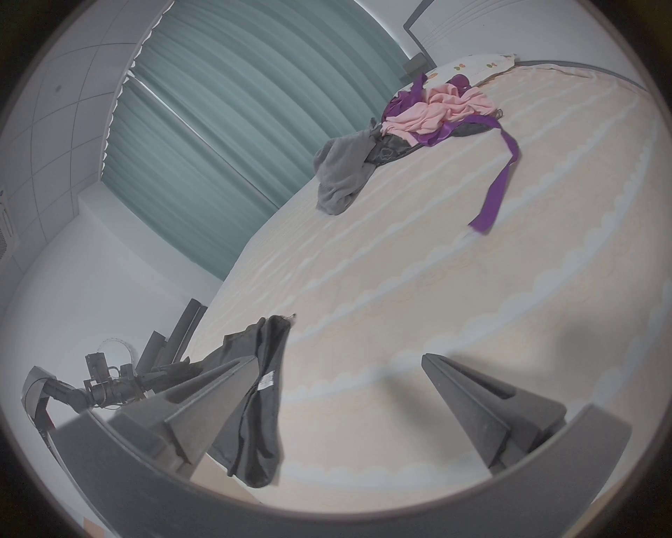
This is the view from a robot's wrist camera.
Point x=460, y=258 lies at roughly 13.5 centimetres from the camera.
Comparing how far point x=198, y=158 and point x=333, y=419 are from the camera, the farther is point x=198, y=158.
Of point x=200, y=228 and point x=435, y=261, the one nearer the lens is point x=435, y=261.
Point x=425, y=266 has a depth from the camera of 15.7 centimetres.
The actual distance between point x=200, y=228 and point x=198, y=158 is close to 85.4 centimetres.
